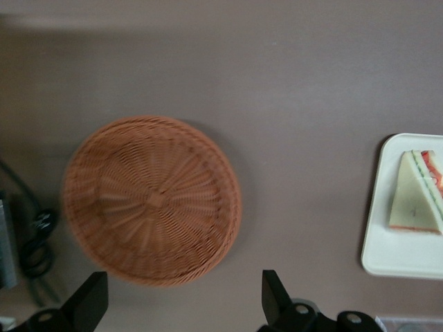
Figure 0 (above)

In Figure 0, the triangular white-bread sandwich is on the right.
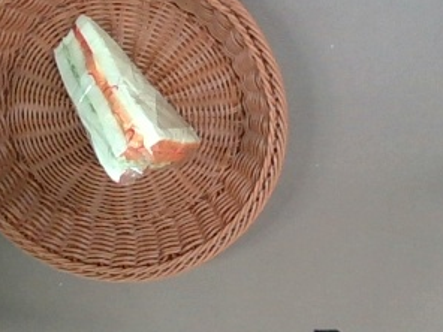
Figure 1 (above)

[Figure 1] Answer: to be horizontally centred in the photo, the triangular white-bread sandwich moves right.
